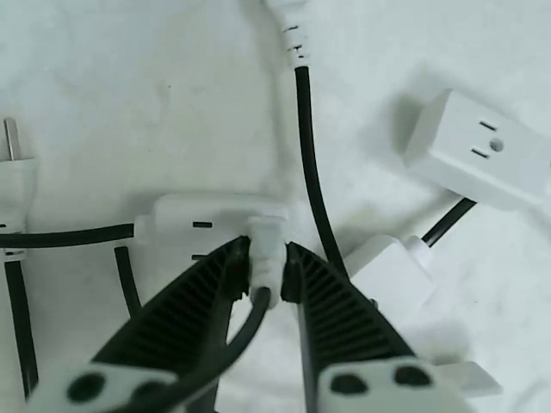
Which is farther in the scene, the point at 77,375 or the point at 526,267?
the point at 526,267

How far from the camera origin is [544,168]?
0.460ft

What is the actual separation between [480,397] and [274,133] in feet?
0.431

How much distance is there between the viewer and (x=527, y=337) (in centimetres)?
16.8

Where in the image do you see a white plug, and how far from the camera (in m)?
(265,237), 0.134 m

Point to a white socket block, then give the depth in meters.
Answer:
(185, 219), 0.150 meters

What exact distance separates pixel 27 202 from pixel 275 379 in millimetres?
122

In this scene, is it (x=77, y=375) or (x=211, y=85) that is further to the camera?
(x=211, y=85)

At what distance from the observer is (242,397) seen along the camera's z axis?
0.534 feet

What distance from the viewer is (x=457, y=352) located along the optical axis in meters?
0.166

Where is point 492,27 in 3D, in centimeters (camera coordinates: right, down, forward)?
(9.2, -7.2, 16.2)

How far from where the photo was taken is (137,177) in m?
0.157

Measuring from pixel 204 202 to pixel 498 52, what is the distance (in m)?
0.136

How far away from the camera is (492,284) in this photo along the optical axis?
0.546 feet

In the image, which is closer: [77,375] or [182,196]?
[77,375]

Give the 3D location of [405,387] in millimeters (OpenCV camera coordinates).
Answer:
(25, 35, 73)

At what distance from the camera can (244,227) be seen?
0.148 metres

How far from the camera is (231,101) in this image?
0.517ft
